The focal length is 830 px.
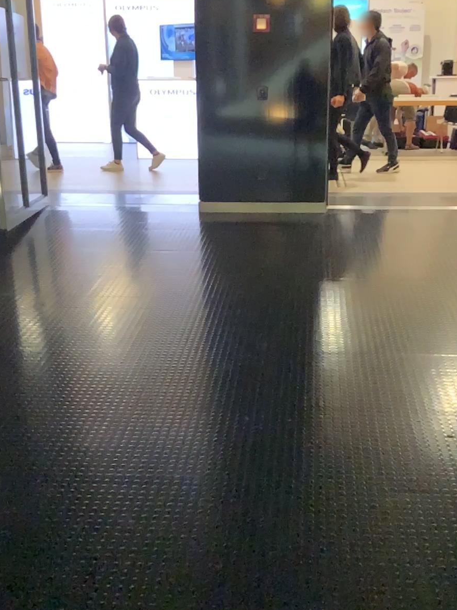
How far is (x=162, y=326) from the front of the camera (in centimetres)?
433

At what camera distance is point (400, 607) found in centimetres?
222

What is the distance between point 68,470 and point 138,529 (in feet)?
1.54

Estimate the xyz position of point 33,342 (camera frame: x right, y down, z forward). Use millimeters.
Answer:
(-969, 186, 4162)

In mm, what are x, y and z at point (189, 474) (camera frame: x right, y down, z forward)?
(-137, 599, 2919)

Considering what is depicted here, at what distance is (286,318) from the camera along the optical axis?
437cm

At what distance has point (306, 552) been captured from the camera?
8.10ft

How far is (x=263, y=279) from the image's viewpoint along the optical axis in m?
4.99

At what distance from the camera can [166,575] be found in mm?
2379

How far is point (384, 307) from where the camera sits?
4.51 m

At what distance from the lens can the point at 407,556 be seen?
2.44m

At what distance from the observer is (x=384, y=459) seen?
2980 millimetres

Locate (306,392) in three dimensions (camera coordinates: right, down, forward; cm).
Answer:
(33, 38, 353)
